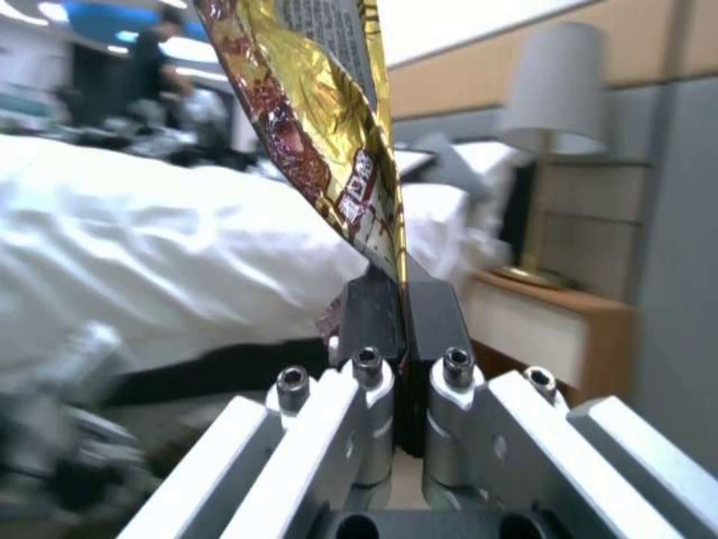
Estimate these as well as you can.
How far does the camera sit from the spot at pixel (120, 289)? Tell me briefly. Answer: Close to 0.596 m.
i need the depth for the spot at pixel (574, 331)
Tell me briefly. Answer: Maybe 0.873 m.
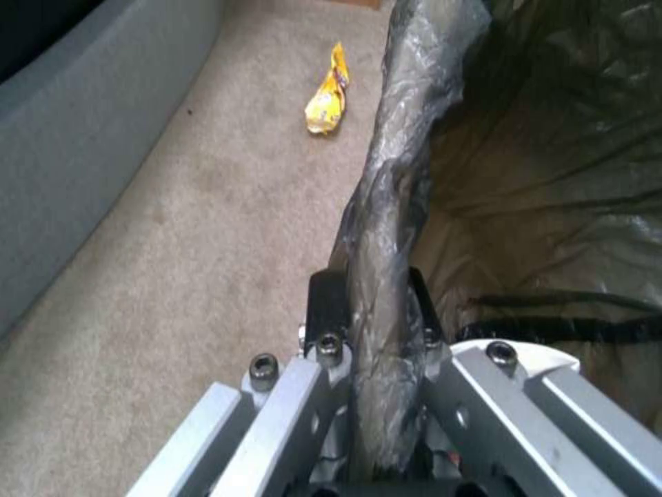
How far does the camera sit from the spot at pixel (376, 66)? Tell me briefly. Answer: Close to 0.776 m.
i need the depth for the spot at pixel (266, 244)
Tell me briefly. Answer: Maybe 0.550 m.
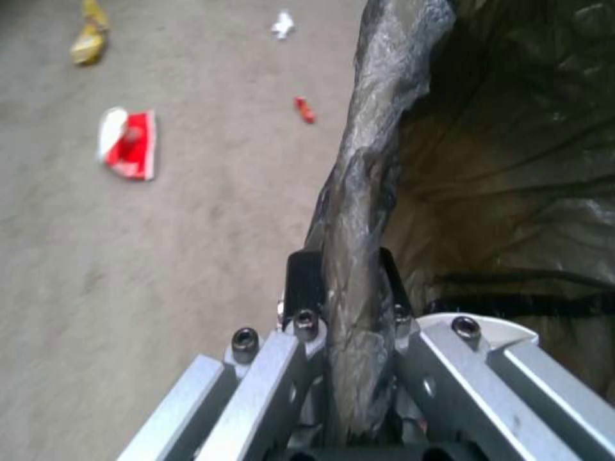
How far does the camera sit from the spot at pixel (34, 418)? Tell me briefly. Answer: Close to 0.359 m.
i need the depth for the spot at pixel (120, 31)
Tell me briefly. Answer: Maybe 0.863 m.
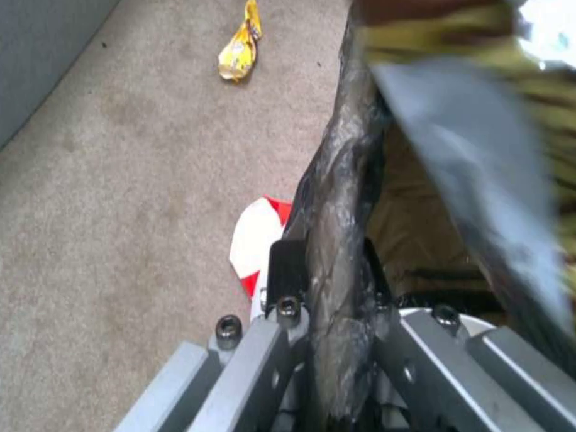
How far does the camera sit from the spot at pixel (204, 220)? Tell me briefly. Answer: Close to 0.511 m.
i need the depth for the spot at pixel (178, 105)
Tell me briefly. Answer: Maybe 0.615 m.
